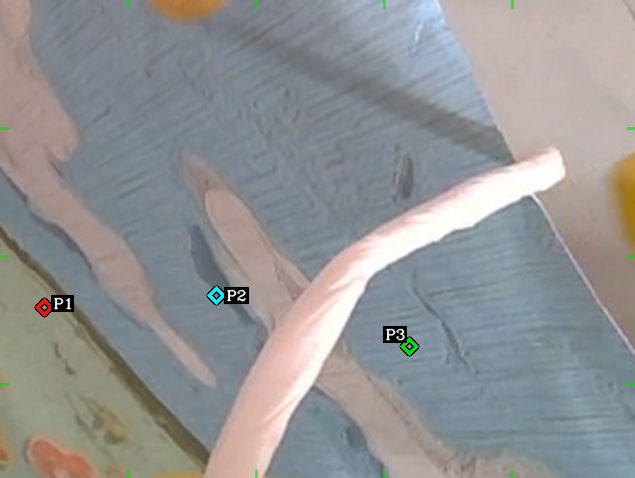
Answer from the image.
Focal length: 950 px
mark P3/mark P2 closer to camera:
mark P3
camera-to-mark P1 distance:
22.7 cm
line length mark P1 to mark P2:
6.6 cm
